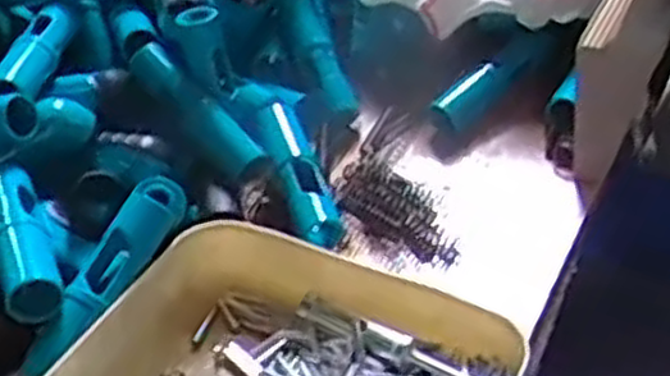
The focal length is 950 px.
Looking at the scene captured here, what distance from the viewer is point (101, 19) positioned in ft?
2.426

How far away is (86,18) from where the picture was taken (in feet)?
2.335

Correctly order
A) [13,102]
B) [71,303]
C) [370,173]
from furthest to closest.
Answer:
[370,173] → [13,102] → [71,303]

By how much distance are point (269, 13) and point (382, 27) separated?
9.4cm

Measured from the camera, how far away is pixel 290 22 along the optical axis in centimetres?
74.3

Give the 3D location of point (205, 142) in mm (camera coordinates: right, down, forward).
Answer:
(-90, -32, 663)

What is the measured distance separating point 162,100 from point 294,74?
0.115 meters

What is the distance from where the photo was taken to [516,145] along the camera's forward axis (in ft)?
2.282

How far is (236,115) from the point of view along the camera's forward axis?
675 millimetres

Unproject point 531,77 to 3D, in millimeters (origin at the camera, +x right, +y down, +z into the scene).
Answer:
(147, -83, 704)

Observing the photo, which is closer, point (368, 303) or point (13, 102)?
point (368, 303)

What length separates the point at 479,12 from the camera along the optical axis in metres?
0.707

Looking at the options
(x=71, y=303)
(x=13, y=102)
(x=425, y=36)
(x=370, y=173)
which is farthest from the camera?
(x=425, y=36)

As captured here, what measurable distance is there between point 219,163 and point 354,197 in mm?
98

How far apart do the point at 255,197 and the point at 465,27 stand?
0.211 m

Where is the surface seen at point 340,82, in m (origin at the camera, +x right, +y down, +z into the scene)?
(0.004, -0.082, 0.737)

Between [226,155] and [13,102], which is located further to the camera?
[226,155]

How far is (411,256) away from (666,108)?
1.285ft

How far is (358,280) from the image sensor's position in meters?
0.527

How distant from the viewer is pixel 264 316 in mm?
564

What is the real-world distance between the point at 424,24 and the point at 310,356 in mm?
319

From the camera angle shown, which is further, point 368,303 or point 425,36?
point 425,36

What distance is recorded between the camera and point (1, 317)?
1.675ft
